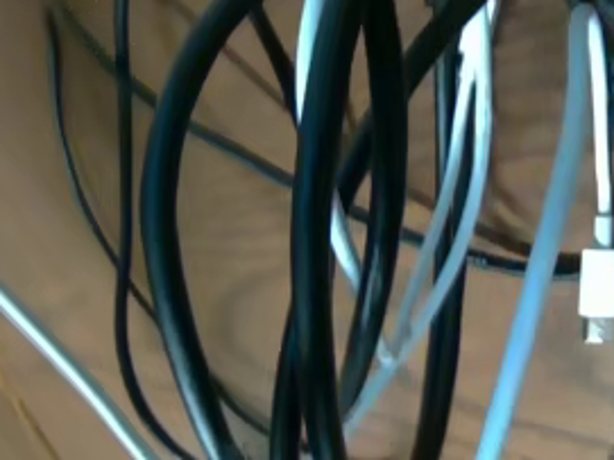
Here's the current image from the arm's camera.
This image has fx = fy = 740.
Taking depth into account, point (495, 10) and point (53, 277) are 0.440 m apart.
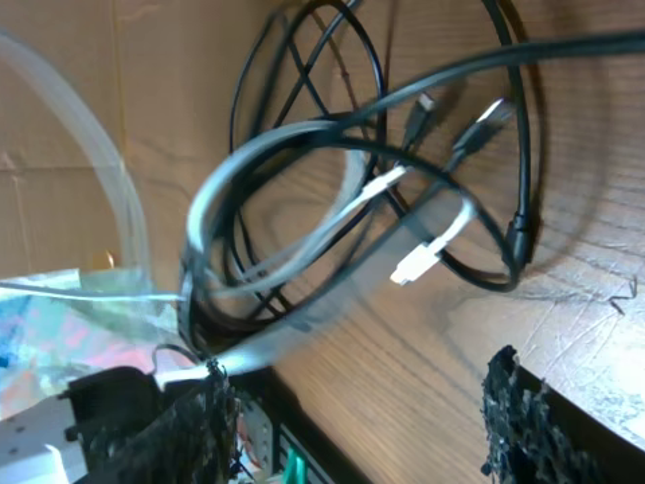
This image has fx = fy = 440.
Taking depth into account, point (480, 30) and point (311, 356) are 0.276 m apart.
